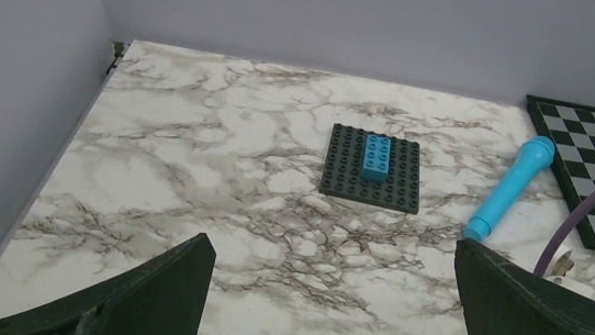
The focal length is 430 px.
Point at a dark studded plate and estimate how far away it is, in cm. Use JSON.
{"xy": [399, 193], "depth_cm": 55.3}
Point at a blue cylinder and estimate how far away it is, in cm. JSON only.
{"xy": [536, 155], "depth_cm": 61.2}
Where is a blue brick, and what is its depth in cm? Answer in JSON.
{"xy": [374, 167], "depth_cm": 54.3}
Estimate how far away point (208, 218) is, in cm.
48.2
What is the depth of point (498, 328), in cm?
10.6
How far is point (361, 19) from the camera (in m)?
0.65
